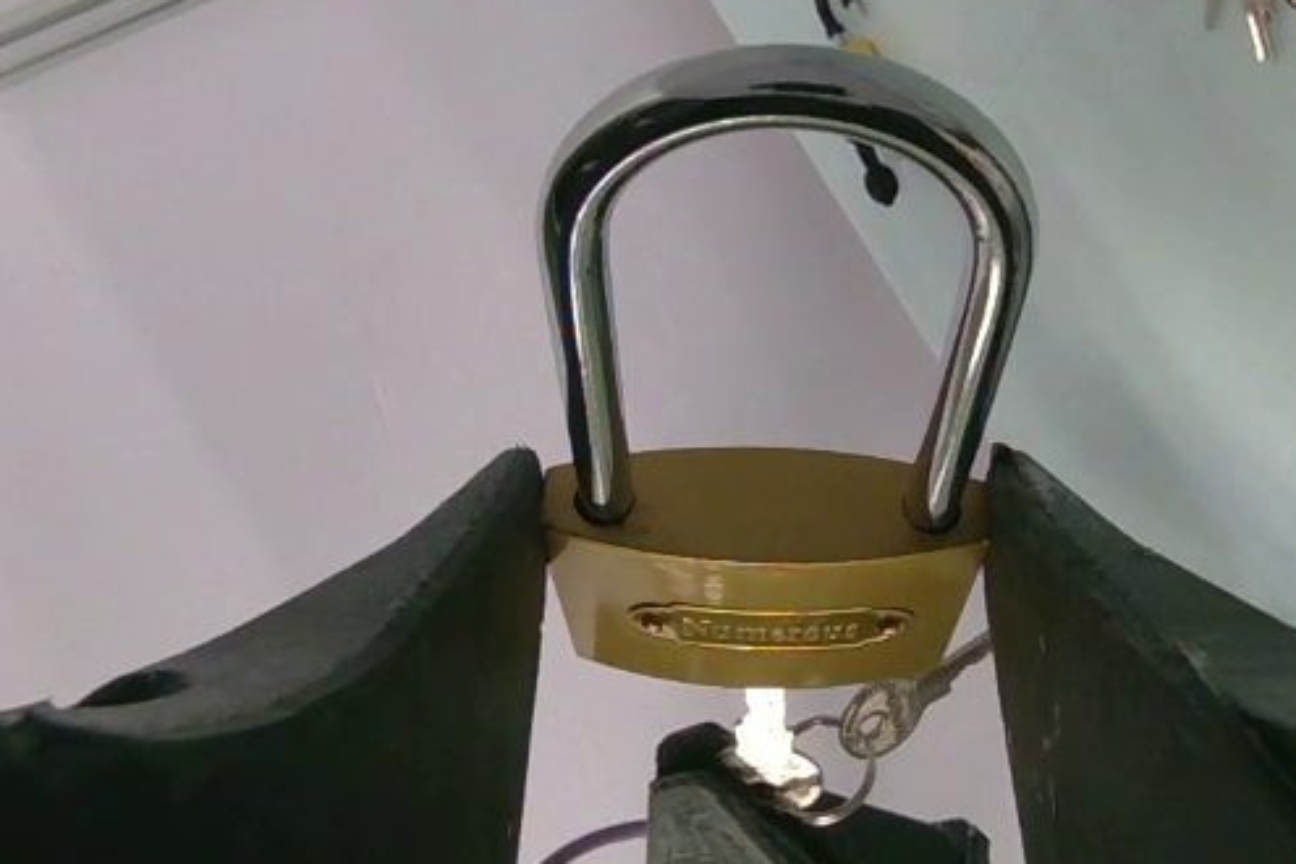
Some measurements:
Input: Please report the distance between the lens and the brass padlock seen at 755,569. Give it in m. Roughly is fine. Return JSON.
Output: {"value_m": 0.14}
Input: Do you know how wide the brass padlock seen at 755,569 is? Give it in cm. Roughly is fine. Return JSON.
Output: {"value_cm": 5}
